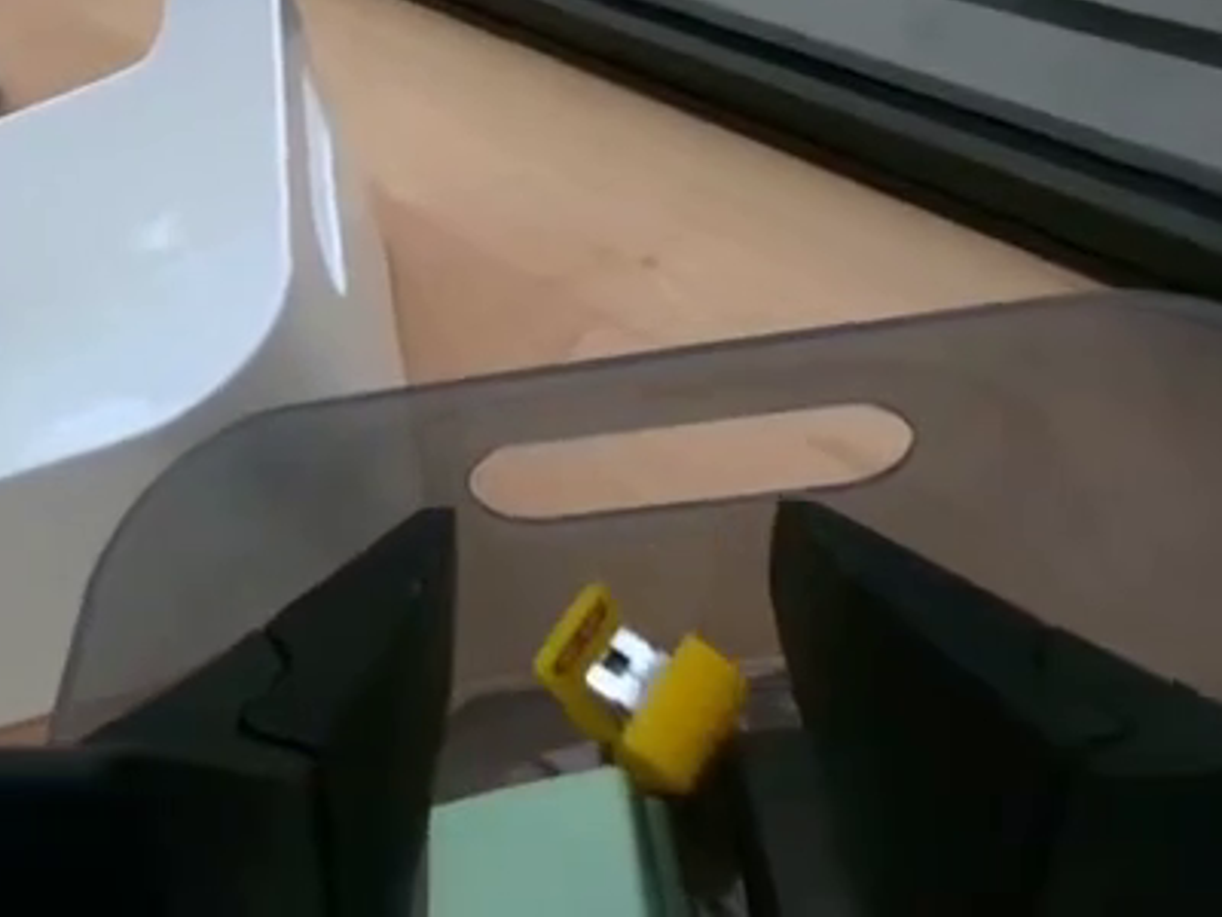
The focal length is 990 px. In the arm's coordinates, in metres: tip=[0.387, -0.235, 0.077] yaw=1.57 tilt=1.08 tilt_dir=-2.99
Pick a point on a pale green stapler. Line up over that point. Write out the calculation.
Pale green stapler: at (530, 842)
Going straight down, the gripper lands at: (665, 669)
Offset right in the image ≈ -0.019 m
Offset up in the image ≈ -0.020 m
Image right, in the arm's axes = (cos(yaw), sin(yaw)) = (cos(1.57), sin(1.57)) = (0.001, 1.000)
Image up, in the arm's axes = (-sin(yaw), cos(yaw)) = (-1.000, 0.001)
Move = offset right × image right + offset up × image up = -0.019 × (0.001, 1.000) + (-0.020) × (-1.000, 0.001) = (0.020, -0.019) m
Target = tip + move = (0.387, -0.235) + (0.020, -0.019) = (0.407, -0.254) m
Distance to move = √(0.020² + (-0.019)²) = 0.028 m
Lined up to begin with (within 0.02 m)? 0.028 ≥ 0.02, so no
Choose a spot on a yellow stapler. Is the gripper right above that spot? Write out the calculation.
Yellow stapler: at (640, 683)
Going straight down, the gripper lands at: (665, 669)
Offset right in the image ≈ -0.004 m
Offset up in the image ≈ -0.001 m
Image right, in the arm's axes = (cos(yaw), sin(yaw)) = (cos(1.57), sin(1.57)) = (0.001, 1.000)
Image up, in the arm's axes = (-sin(yaw), cos(yaw)) = (-1.000, 0.001)
Move = offset right × image right + offset up × image up = -0.004 × (0.001, 1.000) + (-0.001) × (-1.000, 0.001) = (0.001, -0.004) m
Target = tip + move = (0.387, -0.235) + (0.001, -0.004) = (0.388, -0.239) m
Distance to move = √(0.001² + (-0.004)²) = 0.004 m
Lined up (within 0.02 m)? 0.004 < 0.02, so yes
